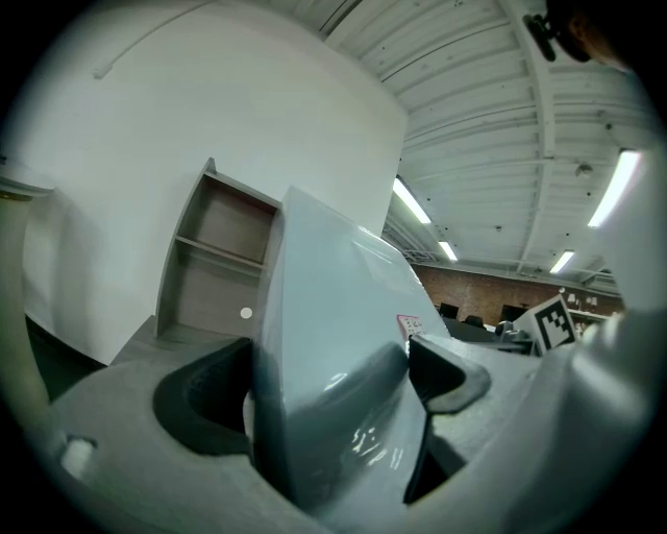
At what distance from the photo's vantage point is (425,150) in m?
1.575

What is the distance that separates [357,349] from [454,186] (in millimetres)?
2873

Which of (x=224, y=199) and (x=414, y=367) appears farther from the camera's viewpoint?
(x=224, y=199)

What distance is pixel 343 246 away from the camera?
138 millimetres

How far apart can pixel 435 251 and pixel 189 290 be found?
5.285m

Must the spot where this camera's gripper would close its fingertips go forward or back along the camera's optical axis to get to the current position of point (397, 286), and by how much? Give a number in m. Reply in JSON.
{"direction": "forward", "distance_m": 0.041}

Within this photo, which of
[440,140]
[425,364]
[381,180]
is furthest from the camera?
[440,140]

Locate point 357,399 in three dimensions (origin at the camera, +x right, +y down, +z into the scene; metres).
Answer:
(0.012, 0.071, 0.068)

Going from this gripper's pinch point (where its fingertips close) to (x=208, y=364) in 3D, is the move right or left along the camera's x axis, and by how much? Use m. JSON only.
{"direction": "left", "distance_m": 0.060}

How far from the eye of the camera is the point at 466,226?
2.684 meters

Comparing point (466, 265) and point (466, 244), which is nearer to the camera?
point (466, 244)

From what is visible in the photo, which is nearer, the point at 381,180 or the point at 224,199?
the point at 224,199

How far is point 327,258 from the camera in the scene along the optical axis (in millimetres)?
120

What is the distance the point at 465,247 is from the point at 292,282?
4880 mm

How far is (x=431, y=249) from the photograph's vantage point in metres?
4.236

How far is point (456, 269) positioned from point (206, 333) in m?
5.964

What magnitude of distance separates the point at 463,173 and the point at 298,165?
231.7cm

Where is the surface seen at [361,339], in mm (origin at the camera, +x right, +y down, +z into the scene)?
(17, 48, 96)

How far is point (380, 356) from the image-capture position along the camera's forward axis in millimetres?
96

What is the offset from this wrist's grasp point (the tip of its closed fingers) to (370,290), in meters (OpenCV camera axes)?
(0.021, -0.034, 0.016)

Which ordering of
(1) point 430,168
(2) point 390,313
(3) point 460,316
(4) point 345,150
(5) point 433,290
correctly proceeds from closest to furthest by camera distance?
(2) point 390,313 < (4) point 345,150 < (1) point 430,168 < (3) point 460,316 < (5) point 433,290

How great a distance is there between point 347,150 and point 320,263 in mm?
967

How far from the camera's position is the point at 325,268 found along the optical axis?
0.113 meters

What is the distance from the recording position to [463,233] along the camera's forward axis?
2928 mm

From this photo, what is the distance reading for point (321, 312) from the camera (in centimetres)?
9.4

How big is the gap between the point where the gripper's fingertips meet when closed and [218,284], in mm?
628

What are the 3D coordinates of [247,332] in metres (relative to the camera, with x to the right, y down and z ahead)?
(-0.385, 0.293, 0.617)
